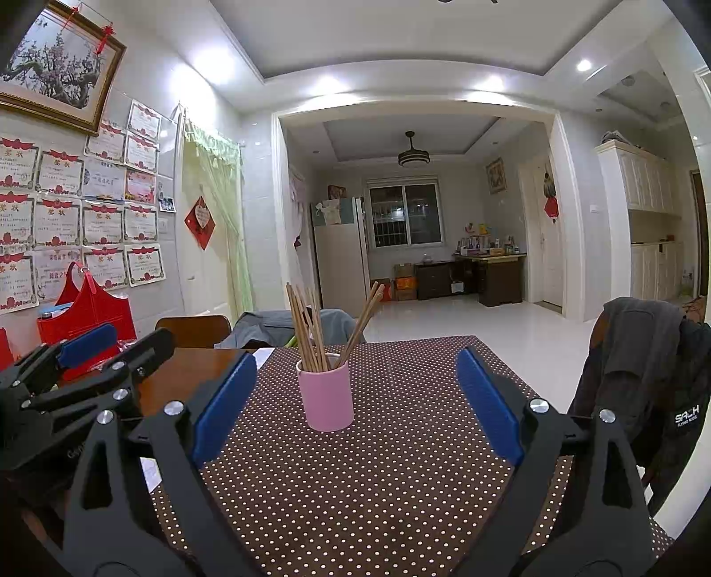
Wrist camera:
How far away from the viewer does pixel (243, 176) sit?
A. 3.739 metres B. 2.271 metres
B
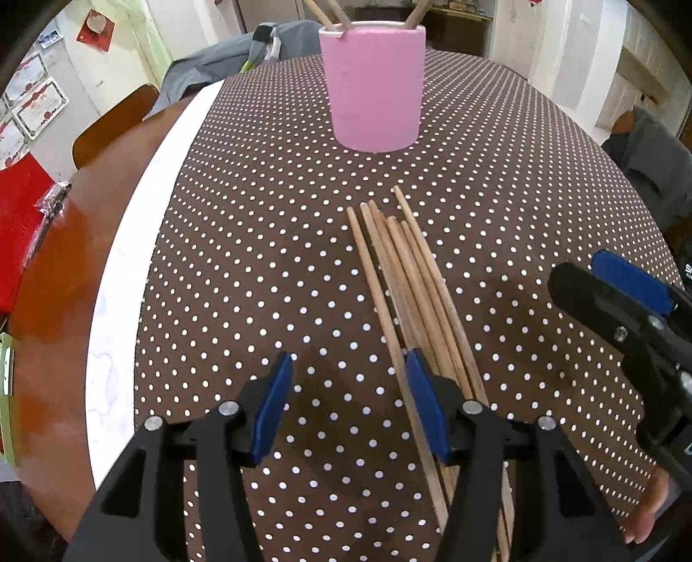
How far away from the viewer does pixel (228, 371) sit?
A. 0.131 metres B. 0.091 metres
A
